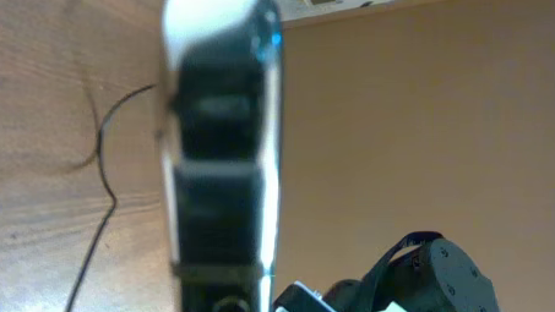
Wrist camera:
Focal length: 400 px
I wonder if the surface at column 328, row 213 is further away from the camera than the surface at column 452, row 266. Reply YES or NO.
=> YES
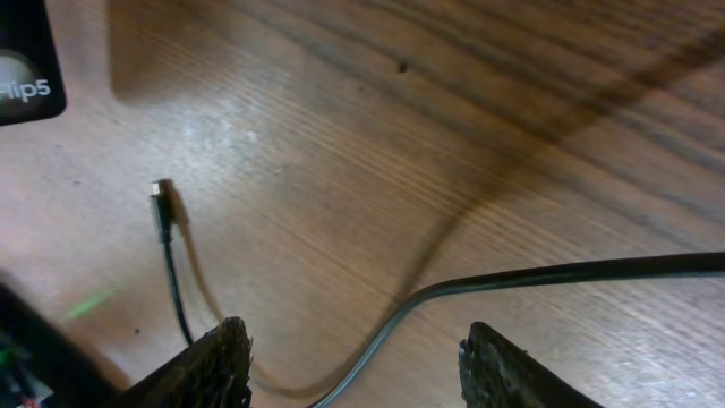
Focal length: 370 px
I wonder if the surface at column 202, row 348 is further away from the camera than the surface at column 504, row 304. Reply YES or NO.
=> NO
